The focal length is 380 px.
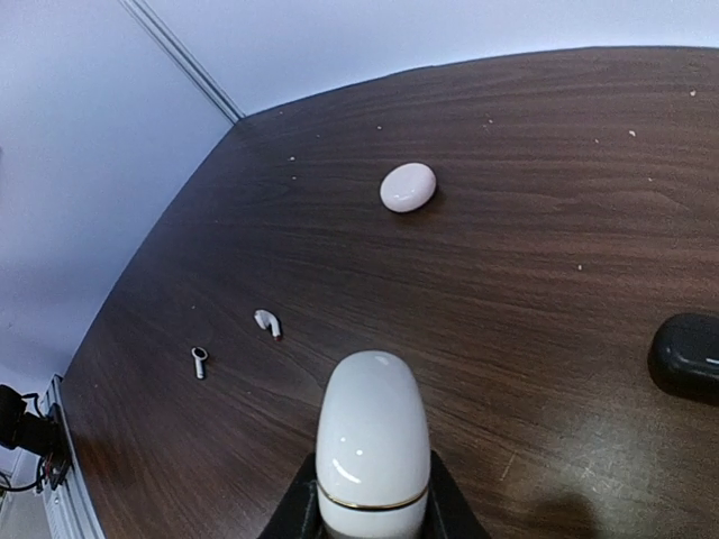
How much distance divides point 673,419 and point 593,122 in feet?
0.789

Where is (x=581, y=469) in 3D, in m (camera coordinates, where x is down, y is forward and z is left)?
(0.100, 0.148, -0.106)

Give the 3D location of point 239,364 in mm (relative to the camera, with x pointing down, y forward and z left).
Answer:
(86, 319, 111)

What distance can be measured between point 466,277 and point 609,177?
0.429ft

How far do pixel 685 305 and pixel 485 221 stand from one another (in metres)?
0.153

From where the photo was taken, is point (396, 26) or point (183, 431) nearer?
point (183, 431)

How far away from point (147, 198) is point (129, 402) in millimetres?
495

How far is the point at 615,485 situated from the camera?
0.134 m

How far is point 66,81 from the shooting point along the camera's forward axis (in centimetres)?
53.7

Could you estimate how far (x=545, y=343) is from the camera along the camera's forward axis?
0.197 meters

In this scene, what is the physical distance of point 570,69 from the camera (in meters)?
0.321

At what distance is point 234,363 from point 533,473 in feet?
0.857

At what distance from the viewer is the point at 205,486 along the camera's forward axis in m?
0.257

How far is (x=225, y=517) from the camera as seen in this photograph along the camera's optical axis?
230mm

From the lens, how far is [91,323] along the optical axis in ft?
2.132

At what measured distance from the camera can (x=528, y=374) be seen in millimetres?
193

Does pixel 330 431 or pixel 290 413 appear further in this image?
pixel 290 413

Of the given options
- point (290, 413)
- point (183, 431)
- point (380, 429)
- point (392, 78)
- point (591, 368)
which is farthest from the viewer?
point (392, 78)

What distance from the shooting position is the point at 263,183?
1.660 ft

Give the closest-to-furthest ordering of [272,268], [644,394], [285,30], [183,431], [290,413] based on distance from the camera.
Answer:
[644,394], [290,413], [183,431], [272,268], [285,30]

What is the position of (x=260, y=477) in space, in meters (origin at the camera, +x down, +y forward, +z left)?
(0.152, 0.239, 0.075)

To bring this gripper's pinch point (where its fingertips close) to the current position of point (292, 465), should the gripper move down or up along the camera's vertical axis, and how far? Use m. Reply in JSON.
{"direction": "down", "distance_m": 0.081}

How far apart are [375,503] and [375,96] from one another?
519 mm

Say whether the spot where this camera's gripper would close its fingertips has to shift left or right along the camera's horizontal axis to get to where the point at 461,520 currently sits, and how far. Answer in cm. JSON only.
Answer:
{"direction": "right", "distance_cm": 1.7}

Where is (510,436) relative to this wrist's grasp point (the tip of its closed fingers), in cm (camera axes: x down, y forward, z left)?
(3.5, 8.6, -7.5)

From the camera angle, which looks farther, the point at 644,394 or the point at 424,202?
the point at 424,202

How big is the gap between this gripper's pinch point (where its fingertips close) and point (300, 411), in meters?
0.178
